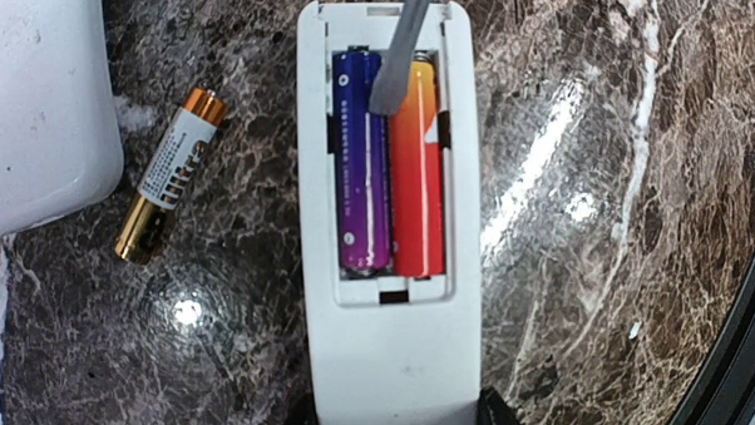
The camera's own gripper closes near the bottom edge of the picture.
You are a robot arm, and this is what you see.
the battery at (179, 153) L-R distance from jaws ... 4.8 centimeters left
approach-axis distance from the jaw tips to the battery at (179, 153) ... 1.8 centimeters
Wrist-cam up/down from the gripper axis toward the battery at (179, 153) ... up
